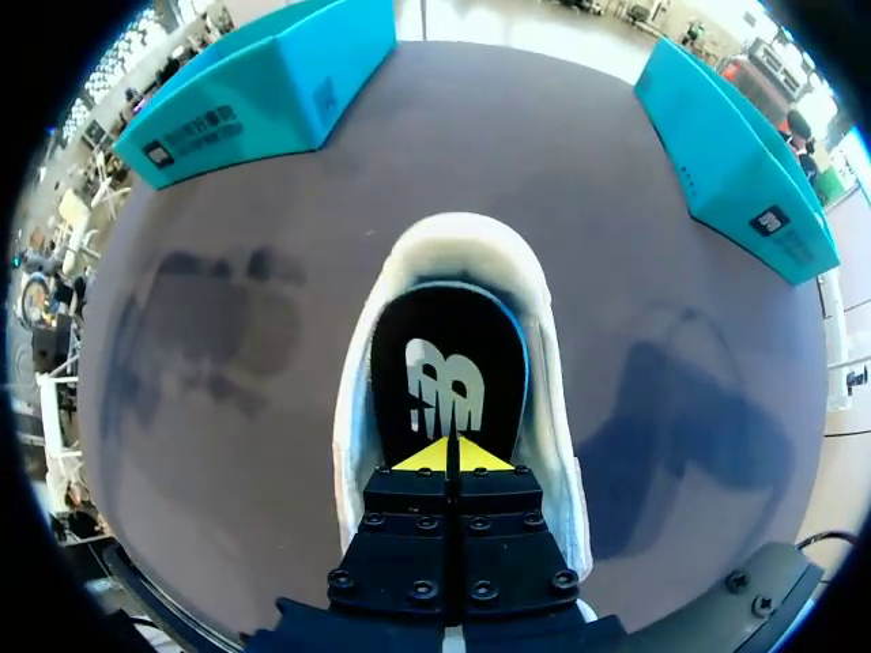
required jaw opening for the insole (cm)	6
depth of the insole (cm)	10
